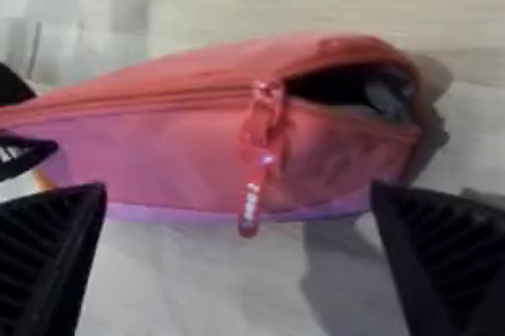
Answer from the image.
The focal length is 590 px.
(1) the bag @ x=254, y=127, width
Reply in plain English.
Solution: Side to side, the width of the bag @ x=254, y=127 is about 7.5 cm.
